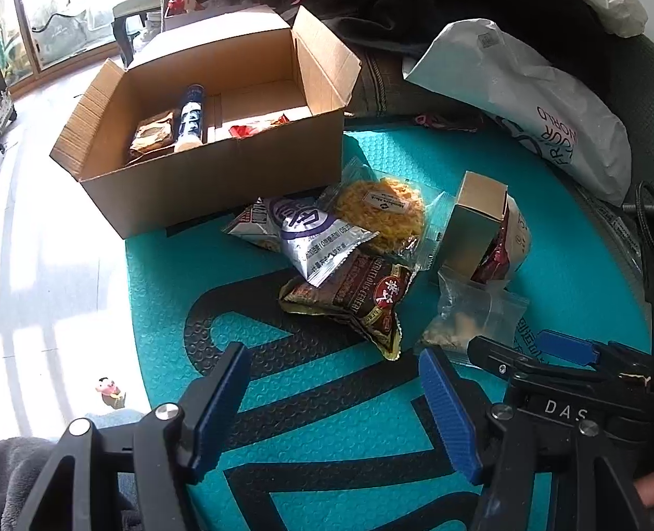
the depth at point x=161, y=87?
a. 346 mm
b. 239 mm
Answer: a
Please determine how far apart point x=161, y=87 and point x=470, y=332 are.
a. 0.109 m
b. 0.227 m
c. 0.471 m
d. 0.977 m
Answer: c
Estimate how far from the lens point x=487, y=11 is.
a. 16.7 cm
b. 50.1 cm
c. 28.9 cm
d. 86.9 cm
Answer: c
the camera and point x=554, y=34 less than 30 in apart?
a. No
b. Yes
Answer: b
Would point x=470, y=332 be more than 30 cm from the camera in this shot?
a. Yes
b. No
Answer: b
